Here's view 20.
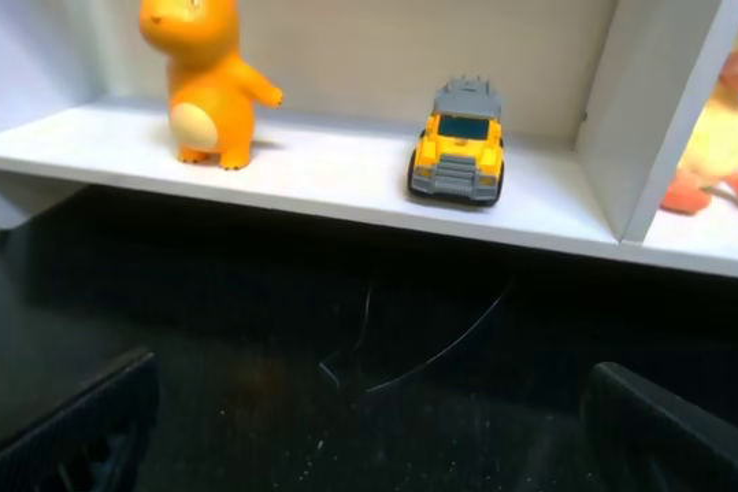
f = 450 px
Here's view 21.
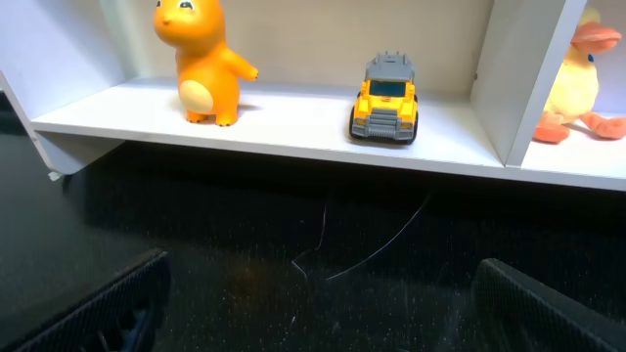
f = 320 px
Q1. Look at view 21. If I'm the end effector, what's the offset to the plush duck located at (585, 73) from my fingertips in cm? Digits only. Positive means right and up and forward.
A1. +24.9, +2.8, +25.7

